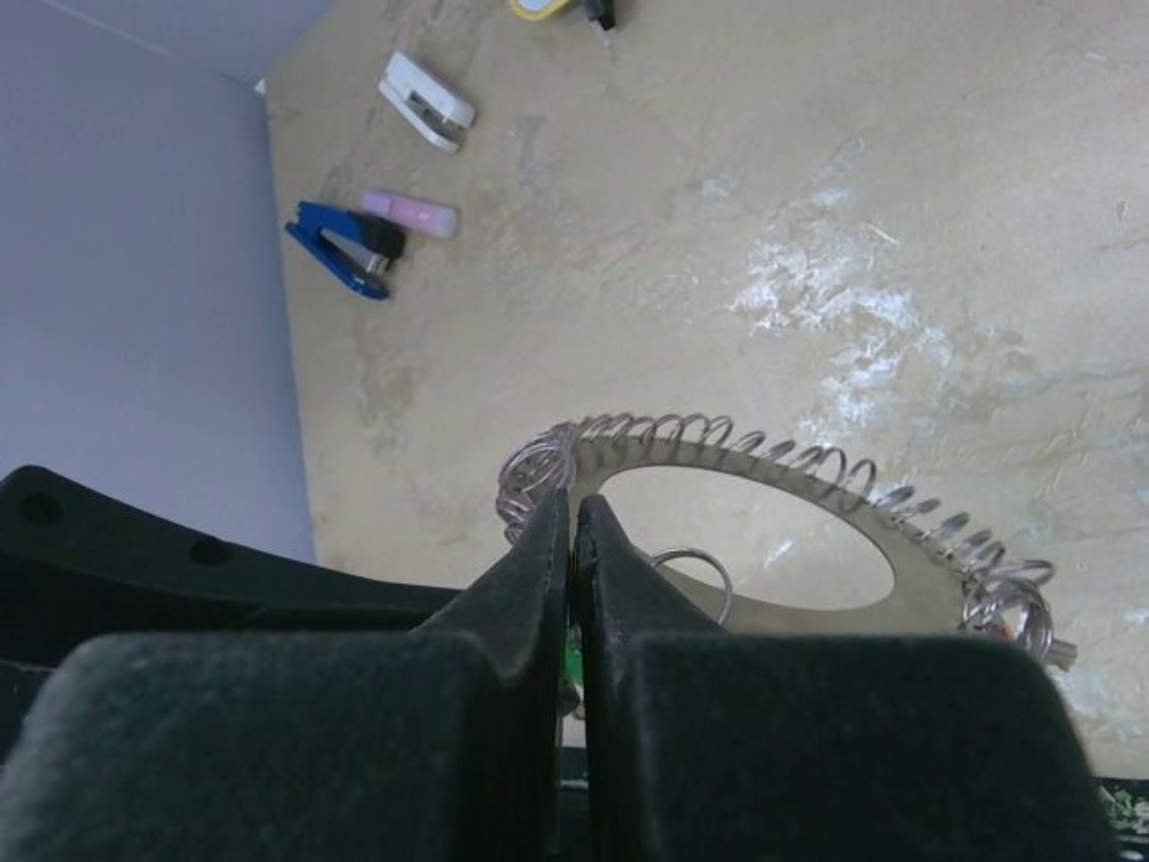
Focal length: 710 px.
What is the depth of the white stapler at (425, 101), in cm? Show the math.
Actual span ≈ 3.9 cm
Edge pixels: (411, 120), (441, 82)
Apparent span = √((441 - 411)² + (120 - 82)²) = 48 px
Distance from the camera = focal length · actual span / apparent span = 710 · 3.9 / 48 = 57.7 cm
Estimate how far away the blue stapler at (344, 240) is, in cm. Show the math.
Actual span ≈ 5.6 cm
Edge pixels: (332, 272), (356, 213)
Apparent span = √((356 - 332)² + (272 - 213)²) = 64 px
Distance from the camera = focal length · actual span / apparent span = 710 · 5.6 / 64 = 62.1 cm
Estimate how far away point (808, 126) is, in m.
0.40
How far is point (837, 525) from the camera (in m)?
0.39
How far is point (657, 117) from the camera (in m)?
0.47
